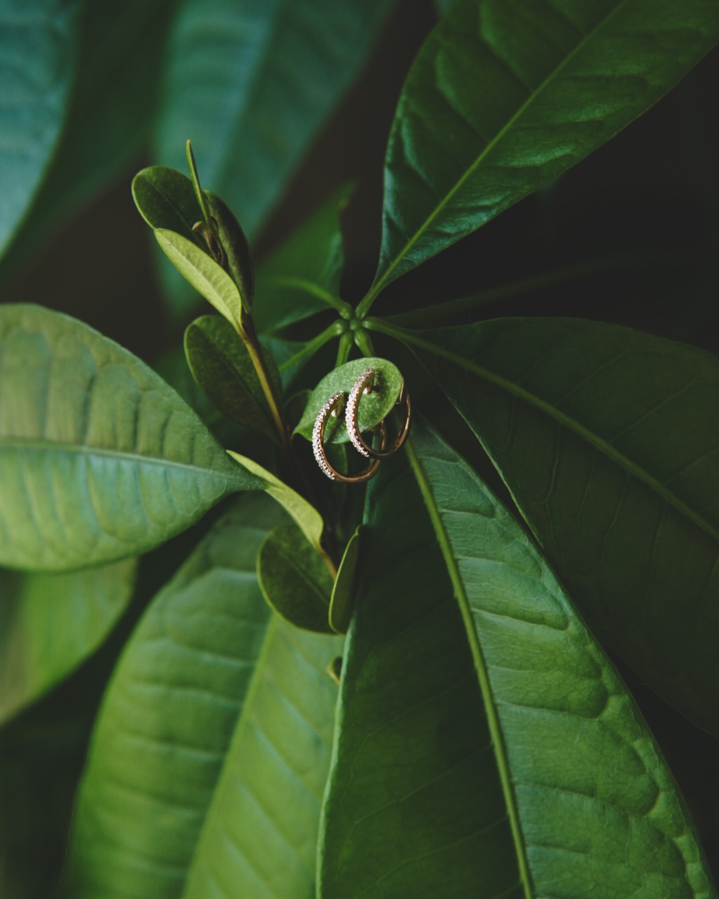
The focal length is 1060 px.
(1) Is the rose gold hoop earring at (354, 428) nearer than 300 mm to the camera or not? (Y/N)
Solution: Y
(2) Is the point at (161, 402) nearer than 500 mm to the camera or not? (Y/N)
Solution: Y
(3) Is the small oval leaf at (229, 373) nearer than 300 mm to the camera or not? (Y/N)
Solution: Y
